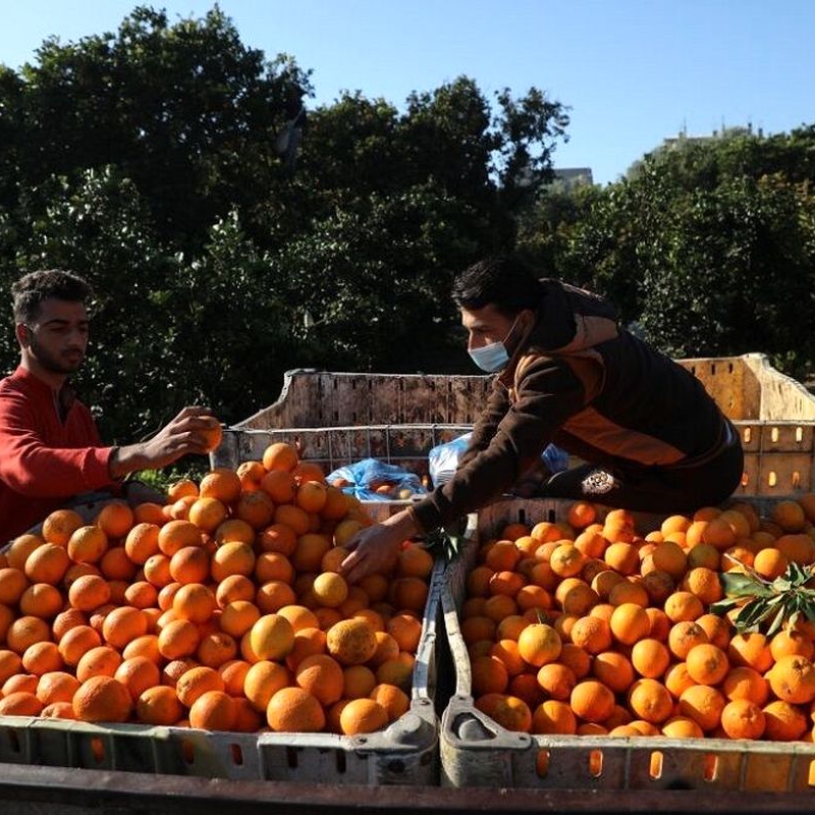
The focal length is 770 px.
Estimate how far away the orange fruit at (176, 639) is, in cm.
218.4
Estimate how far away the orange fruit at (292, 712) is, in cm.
192.9
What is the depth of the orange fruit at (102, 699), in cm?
192.9
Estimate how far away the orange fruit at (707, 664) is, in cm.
221.3
